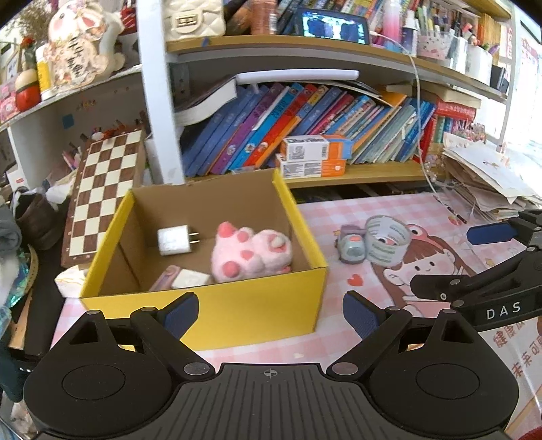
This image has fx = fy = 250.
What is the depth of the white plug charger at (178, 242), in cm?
39.8
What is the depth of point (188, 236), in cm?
38.4
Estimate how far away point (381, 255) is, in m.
0.36
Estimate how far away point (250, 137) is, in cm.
50.1
